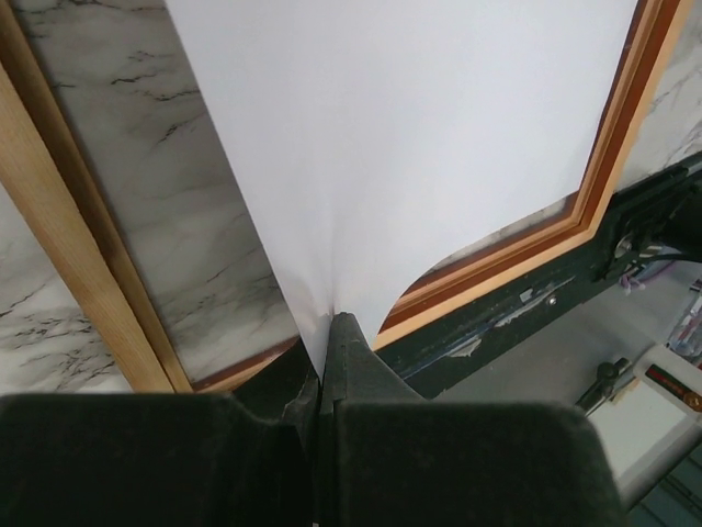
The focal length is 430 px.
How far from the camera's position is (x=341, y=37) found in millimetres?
159

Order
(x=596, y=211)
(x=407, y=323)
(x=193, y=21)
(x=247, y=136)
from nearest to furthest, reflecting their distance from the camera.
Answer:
1. (x=193, y=21)
2. (x=247, y=136)
3. (x=407, y=323)
4. (x=596, y=211)

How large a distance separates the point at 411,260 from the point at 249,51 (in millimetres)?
148

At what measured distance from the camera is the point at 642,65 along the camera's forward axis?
260 millimetres

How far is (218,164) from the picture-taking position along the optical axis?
167mm

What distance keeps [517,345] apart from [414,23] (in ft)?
1.15

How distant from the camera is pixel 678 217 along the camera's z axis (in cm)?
43.7

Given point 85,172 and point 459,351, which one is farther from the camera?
point 459,351

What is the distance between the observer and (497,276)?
295mm

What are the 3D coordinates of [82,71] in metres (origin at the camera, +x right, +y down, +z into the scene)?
(-0.082, -0.060, 0.129)

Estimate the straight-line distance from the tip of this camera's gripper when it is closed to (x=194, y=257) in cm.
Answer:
7.6

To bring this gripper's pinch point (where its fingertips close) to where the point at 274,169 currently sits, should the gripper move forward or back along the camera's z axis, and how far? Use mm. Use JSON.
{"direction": "forward", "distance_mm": 24}

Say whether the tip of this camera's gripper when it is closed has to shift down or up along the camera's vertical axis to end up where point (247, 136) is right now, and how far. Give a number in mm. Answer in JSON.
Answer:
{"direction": "up", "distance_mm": 68}

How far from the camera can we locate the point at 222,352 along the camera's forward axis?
0.22m

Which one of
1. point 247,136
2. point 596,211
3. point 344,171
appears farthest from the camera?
point 596,211

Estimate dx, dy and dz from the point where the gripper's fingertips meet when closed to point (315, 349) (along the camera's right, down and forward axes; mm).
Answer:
(-3, 1, -44)

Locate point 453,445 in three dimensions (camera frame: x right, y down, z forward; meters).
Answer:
(0.008, 0.013, 0.032)

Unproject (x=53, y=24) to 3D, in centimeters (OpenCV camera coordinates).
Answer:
(-8.5, -6.9, 12.0)

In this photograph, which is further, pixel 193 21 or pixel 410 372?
pixel 410 372

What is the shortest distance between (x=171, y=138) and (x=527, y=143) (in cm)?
20.1

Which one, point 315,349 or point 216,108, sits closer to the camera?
point 315,349

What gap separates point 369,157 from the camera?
0.20 meters

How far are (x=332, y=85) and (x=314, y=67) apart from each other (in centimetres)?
1.1

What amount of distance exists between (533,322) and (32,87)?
16.63 inches

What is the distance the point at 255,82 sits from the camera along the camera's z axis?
0.495 feet

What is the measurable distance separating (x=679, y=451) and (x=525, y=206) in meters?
2.38

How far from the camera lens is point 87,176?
0.457ft
